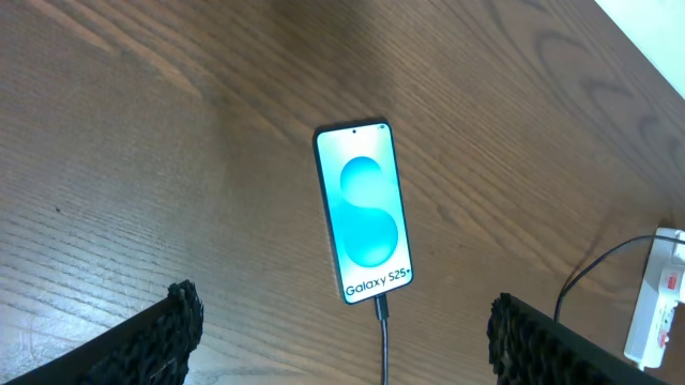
if the hand moves 30 cm straight ahead, does it still fall short of the phone at [353, 144]
[A] No
[B] Yes
-> A
With a tolerance of 1 cm, is the gripper pointed at the phone at [353, 144]?
[A] No
[B] Yes
-> A
